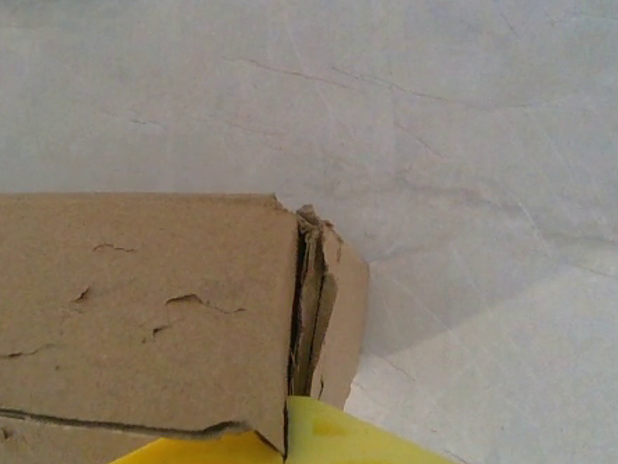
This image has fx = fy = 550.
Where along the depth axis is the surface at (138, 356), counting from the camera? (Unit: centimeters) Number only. 7.9
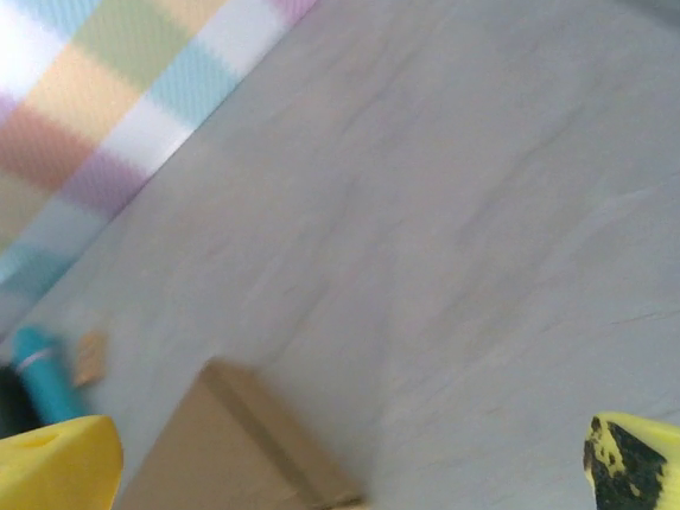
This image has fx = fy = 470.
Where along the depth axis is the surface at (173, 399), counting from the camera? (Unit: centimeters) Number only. 44.7
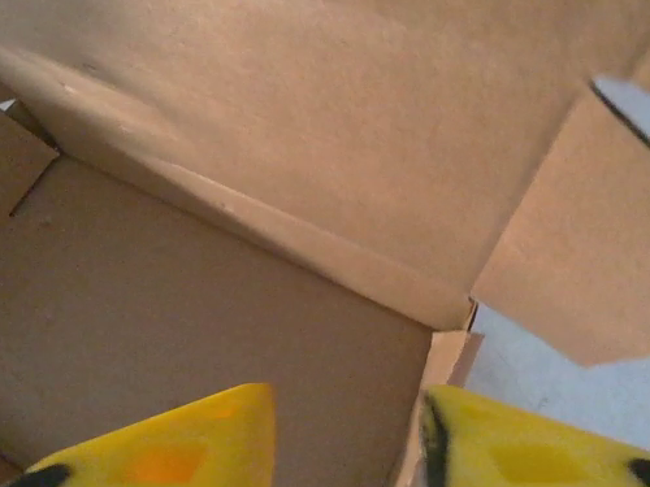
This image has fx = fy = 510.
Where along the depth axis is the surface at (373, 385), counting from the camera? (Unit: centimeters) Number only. 26.2
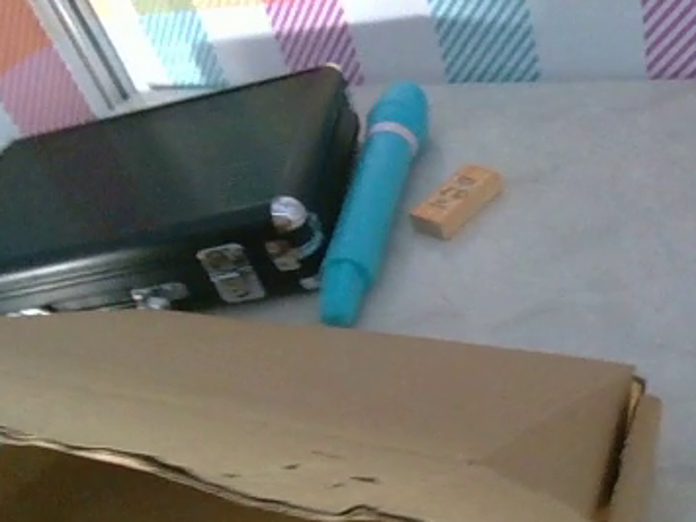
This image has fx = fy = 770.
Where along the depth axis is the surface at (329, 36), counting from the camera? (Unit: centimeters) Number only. 71.1
